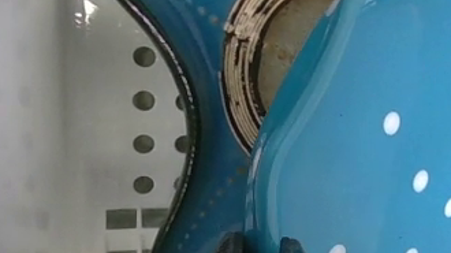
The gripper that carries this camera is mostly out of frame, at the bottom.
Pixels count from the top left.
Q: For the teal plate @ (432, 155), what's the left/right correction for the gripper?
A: 5.6 cm right
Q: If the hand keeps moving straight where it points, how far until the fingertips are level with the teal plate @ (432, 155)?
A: 5.0 cm
